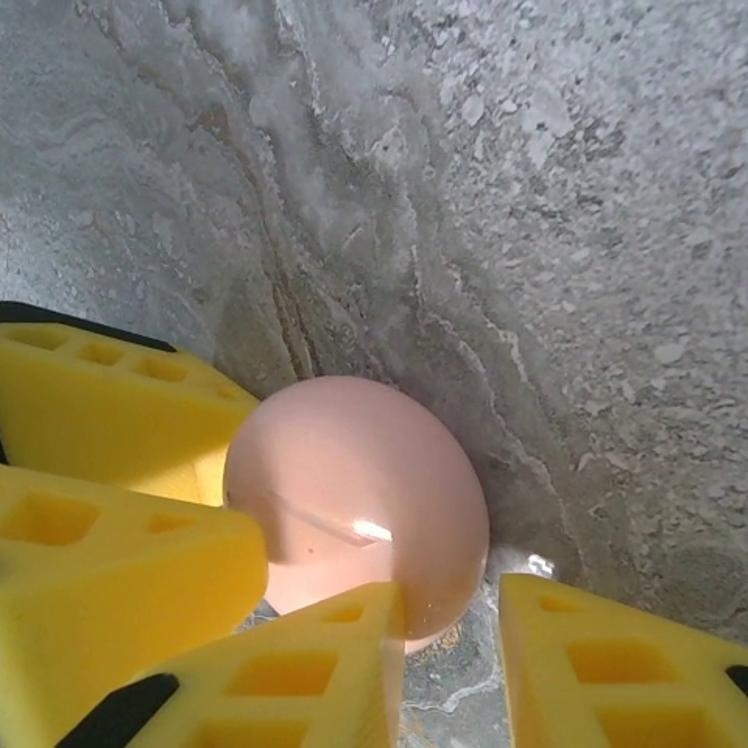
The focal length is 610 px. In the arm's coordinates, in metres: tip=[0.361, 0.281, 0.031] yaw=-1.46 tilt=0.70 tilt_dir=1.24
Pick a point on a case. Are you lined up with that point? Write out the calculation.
Case: pixel (359, 490)
Spot straight below the gripper: (452, 604)
Error right in the picture ≈ -0.012 m
Error up in the picture ≈ 0.018 m
Picture right, in the arm's axes = (cos(yaw), sin(yaw)) = (cos(-1.46), sin(-1.46)) = (0.111, -0.994)
Picture up, in the arm's axes = (-sin(yaw), cos(yaw)) = (0.994, 0.111)
Move = error right * picture right + error up * picture up = -0.012 * (0.111, -0.994) + 0.018 * (0.994, 0.111) = (0.017, 0.014) m
New position = tip + move = (0.361, 0.281) + (0.017, 0.014) = (0.378, 0.295) m
Distance to move = sqrt(0.017^2 + 0.014^2) = 0.022 m
Lined up (within 0.02 m)? 0.022 >= 0.02, so no
